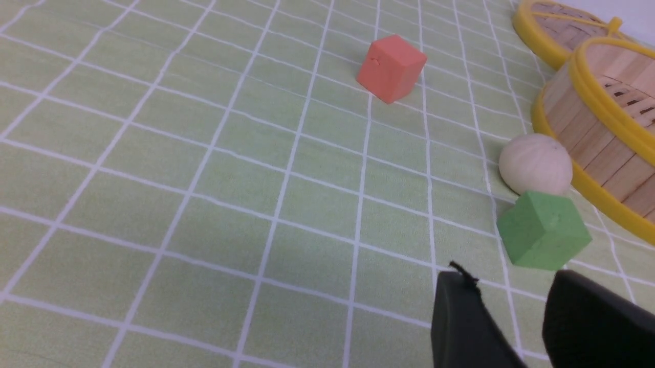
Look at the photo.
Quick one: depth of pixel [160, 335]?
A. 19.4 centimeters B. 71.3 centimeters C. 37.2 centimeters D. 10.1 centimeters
A
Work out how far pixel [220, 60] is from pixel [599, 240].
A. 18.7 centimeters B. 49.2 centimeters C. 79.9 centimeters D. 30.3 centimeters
D
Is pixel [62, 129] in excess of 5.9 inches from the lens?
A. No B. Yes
B
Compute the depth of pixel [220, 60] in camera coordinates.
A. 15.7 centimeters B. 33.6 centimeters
B
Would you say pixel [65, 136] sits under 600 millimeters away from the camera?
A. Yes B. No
A
